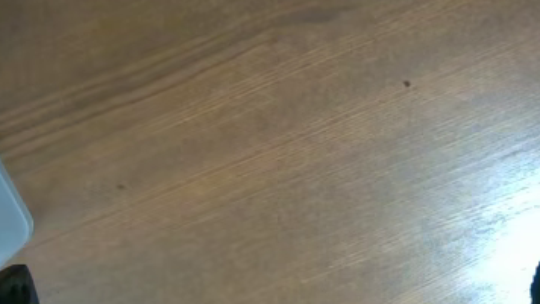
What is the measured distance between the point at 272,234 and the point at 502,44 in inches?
8.93

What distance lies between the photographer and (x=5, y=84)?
37.2 cm

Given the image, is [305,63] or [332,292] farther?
[332,292]

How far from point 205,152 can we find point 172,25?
99 mm

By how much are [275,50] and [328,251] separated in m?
0.159

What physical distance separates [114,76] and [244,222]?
0.149 metres

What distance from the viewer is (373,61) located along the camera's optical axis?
1.202 ft

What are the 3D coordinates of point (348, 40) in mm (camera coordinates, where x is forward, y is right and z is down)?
(364, 59, -84)

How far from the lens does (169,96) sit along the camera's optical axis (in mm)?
372

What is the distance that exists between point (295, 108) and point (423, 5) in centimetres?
12.4

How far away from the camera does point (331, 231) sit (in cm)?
38.6

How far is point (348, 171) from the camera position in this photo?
37.9 centimetres

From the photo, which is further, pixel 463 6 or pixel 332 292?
pixel 332 292

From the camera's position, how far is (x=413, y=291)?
39.2cm

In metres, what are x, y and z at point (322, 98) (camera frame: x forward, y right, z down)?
(0.371, 0.040, -0.041)

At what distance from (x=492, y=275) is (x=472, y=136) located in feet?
0.365

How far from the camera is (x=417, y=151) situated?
376 millimetres

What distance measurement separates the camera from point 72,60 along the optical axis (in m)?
0.369

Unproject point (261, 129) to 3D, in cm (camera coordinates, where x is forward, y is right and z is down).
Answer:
(37.5, -0.6, -1.7)

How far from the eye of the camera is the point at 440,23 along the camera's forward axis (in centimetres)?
36.2
